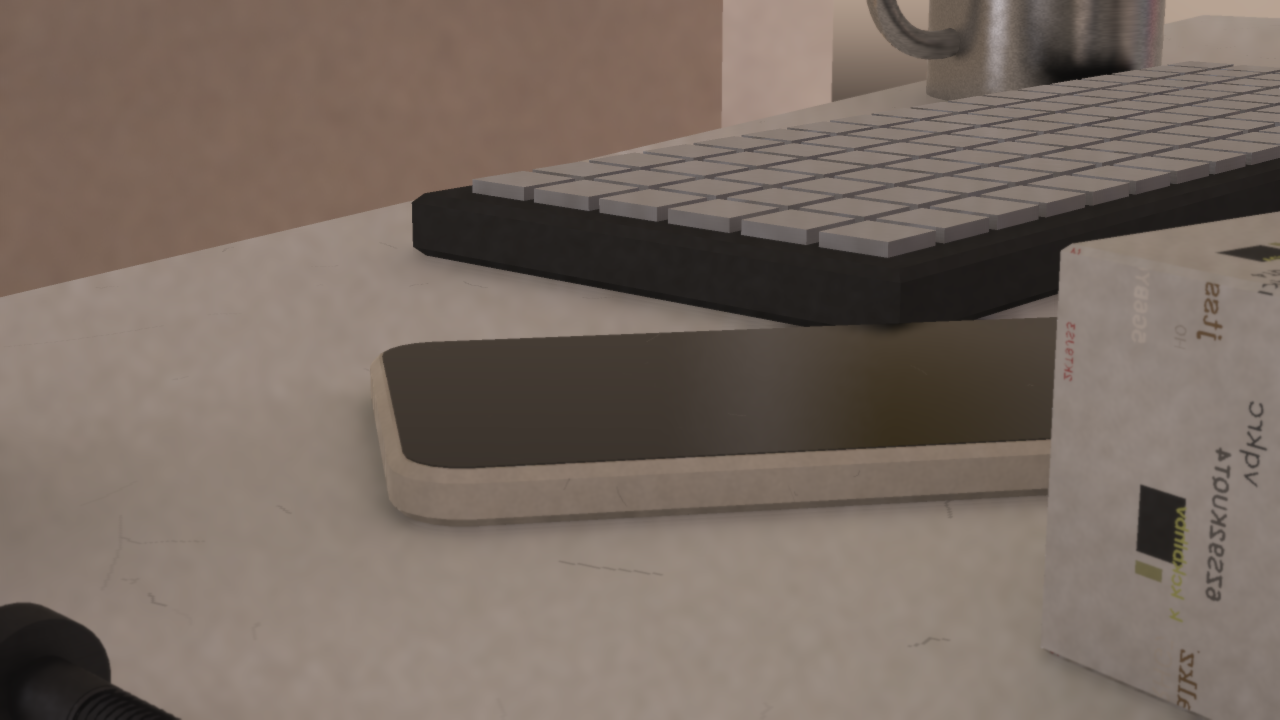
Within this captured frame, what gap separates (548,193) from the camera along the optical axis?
44.0 centimetres

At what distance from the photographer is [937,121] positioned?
21.73 inches

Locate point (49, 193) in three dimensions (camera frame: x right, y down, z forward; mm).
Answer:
(-234, -66, 818)

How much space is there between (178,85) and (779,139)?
428 mm

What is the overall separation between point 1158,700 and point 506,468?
94 mm

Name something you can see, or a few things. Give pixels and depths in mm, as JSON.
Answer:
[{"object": "keyboard", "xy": [886, 200], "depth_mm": 429}]

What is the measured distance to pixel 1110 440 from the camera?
0.220 metres

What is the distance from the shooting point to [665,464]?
27.9 centimetres

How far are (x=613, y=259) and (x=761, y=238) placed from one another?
33 mm

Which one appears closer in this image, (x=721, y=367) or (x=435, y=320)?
(x=721, y=367)

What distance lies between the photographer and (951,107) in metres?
0.579

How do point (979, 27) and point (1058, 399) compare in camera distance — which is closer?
point (1058, 399)

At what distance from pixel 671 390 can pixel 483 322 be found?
89 millimetres

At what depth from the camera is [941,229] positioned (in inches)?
15.68

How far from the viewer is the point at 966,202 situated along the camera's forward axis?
0.426m

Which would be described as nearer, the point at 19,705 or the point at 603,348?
the point at 19,705

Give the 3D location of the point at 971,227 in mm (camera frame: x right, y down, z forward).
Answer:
(65, -26, 405)

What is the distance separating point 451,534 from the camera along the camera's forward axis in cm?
27.4
